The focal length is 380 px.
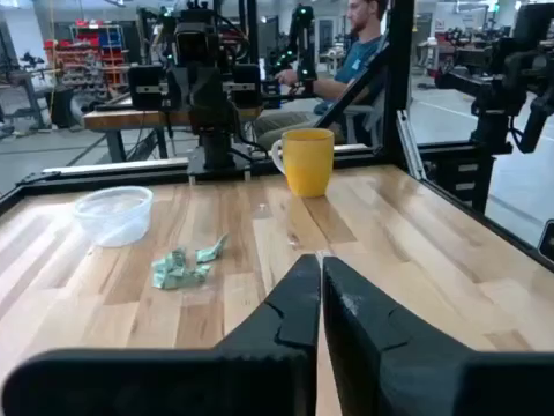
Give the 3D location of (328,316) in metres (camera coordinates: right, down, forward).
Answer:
(0.013, 0.027, 0.092)

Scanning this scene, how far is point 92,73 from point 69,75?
26.1 cm

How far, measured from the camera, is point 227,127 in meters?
0.719

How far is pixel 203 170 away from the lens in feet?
2.398

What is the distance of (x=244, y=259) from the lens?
463mm

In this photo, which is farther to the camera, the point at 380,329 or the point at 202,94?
the point at 202,94

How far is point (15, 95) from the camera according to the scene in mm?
4575

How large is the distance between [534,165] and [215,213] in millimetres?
3315

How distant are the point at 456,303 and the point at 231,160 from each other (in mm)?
509

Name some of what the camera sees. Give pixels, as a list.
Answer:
- clear cup (115, 214)

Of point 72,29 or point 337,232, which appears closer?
point 337,232

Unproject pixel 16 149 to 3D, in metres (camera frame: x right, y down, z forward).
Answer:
(-2.783, -0.622, 4.070)

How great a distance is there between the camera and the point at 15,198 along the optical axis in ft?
2.232

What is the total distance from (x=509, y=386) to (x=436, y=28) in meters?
4.953

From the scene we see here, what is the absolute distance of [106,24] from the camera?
4066 millimetres

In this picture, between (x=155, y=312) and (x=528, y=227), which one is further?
(x=528, y=227)

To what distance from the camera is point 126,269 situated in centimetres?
45.5

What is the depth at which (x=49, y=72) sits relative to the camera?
4238 mm
